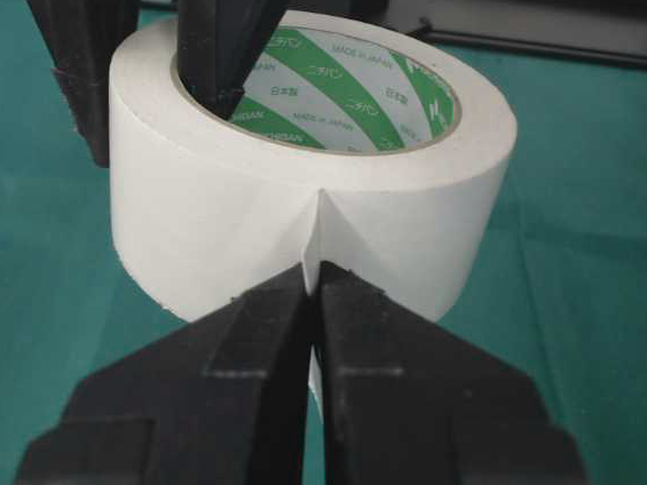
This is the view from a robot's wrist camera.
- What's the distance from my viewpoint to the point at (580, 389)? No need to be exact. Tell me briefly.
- It's about 392 millimeters away.
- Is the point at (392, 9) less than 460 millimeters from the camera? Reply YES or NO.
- NO.
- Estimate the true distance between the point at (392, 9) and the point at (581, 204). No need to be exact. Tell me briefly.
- It comes to 267 millimeters.
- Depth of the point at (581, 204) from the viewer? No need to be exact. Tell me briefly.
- Around 514 millimeters.
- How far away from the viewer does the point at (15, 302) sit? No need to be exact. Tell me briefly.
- Estimated at 388 millimeters.
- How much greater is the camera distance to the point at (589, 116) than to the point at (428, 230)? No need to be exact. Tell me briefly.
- 439 millimeters behind.
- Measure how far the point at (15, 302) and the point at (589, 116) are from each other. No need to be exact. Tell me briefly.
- approx 452 millimeters
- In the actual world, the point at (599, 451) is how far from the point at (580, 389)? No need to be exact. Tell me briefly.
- approx 37 millimeters
